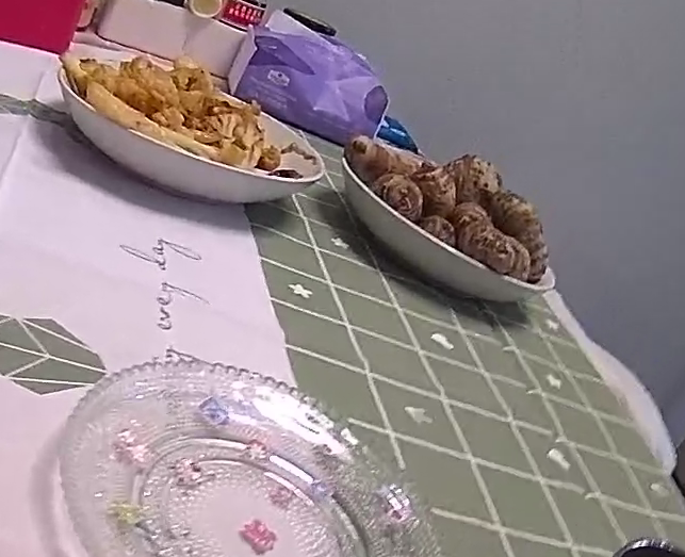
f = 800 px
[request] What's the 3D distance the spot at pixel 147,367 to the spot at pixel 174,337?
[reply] About 3.4 centimeters apart.
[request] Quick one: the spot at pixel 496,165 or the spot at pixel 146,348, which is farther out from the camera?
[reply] The spot at pixel 496,165.
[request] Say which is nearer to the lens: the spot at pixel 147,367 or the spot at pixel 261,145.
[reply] Should be the spot at pixel 147,367.
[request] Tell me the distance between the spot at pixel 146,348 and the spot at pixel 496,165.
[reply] ~90.2 centimeters
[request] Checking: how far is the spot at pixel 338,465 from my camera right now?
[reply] Looks like 33.2 centimeters.
